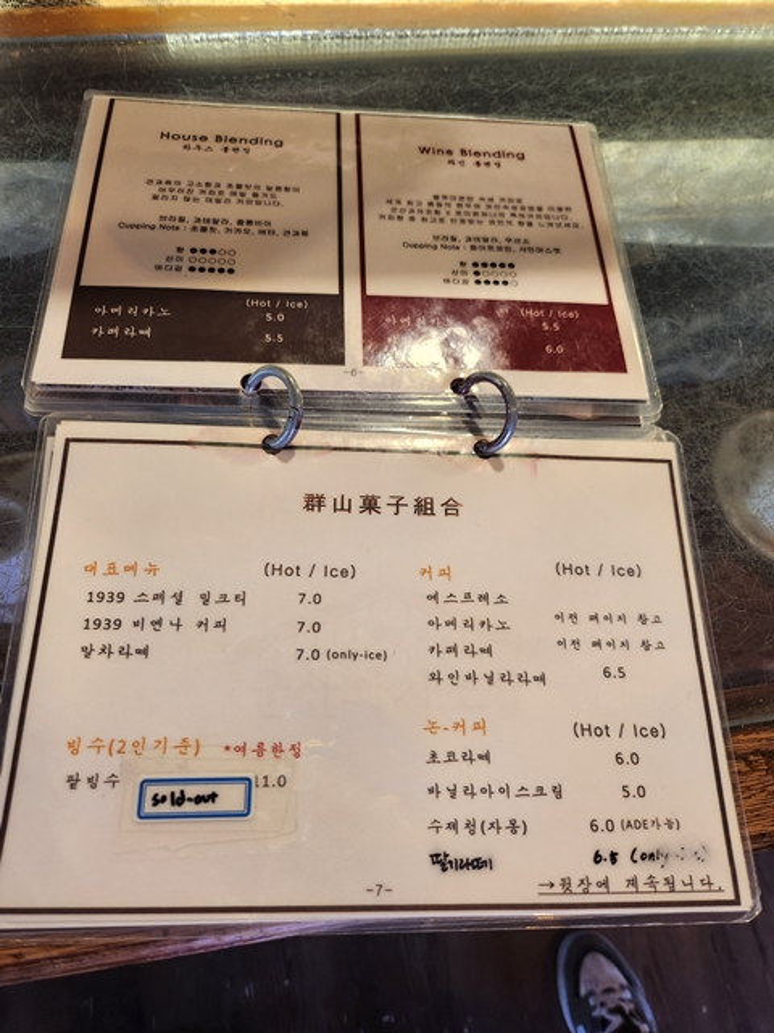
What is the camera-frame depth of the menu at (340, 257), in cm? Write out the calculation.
Edge pixels: (39, 305), (640, 313)
True size parallel to the image plane ~ 23.1 cm
Apparent size = sqrt((640 - 39)**2 + (313 - 305)**2) = 601 px
Focal length ~ 720 px
Depth = focal length * true size / apparent size = 720 * 23.1 / 601 = 27.7 cm
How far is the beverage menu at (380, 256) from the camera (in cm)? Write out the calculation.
Edge pixels: (50, 264), (631, 276)
True size parallel to the image plane ~ 22.3 cm
Apparent size = sqrt((631 - 50)**2 + (276 - 264)**2) = 581 px
Depth = focal length * true size / apparent size = 720 * 22.3 / 581 = 27.6 cm
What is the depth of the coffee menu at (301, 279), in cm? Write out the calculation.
Edge pixels: (47, 267), (630, 275)
True size parallel to the image plane ~ 22.4 cm
Apparent size = sqrt((630 - 47)**2 + (275 - 267)**2) = 583 px
Depth = focal length * true size / apparent size = 720 * 22.4 / 583 = 27.7 cm
